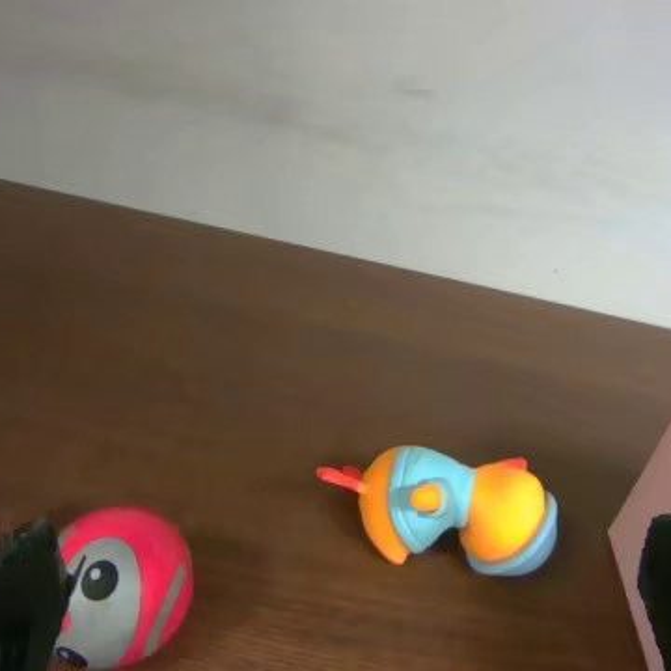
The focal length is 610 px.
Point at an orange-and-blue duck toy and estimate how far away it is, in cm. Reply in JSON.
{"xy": [425, 494], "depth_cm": 28.2}
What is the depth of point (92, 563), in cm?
21.0
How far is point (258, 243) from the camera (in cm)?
61.7
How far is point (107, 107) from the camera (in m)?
0.585
